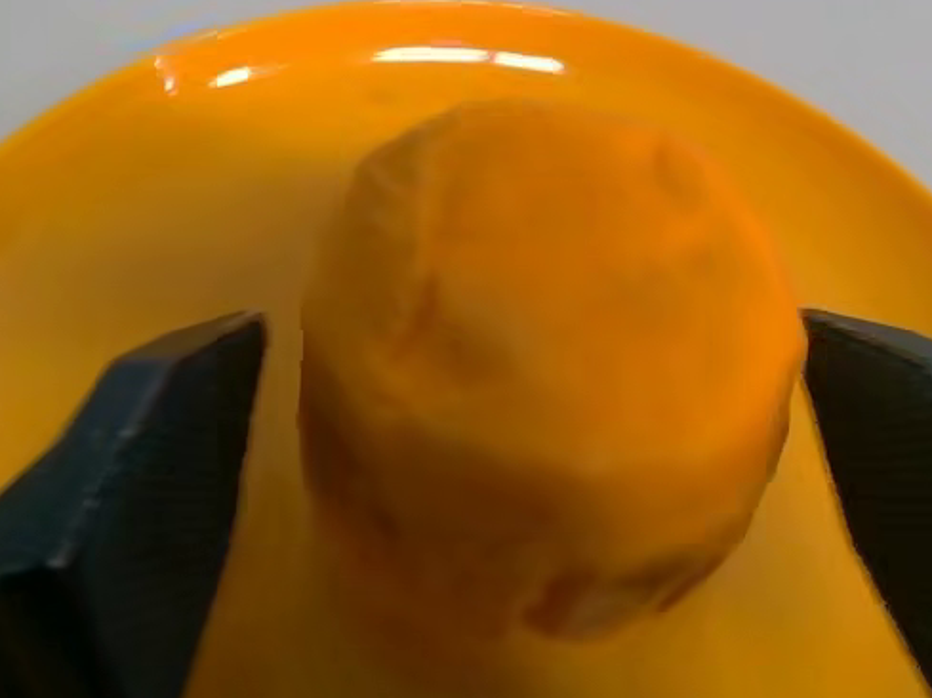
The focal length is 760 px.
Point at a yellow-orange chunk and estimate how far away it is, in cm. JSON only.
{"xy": [546, 384], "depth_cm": 6.8}
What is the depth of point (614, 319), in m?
0.072
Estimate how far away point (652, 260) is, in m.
0.077
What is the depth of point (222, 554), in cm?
7.9
